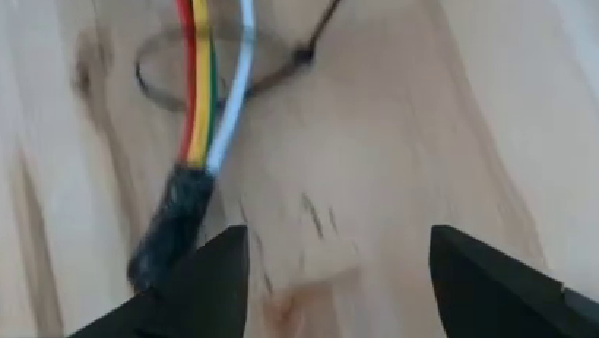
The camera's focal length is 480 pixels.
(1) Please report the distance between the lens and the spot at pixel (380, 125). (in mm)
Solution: 162
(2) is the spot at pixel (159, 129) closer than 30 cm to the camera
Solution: yes
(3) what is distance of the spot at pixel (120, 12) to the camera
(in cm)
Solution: 17.9
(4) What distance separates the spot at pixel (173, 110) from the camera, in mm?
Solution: 169
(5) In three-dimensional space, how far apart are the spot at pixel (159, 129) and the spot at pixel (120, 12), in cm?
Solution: 5.0
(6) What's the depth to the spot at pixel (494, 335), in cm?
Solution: 7.9
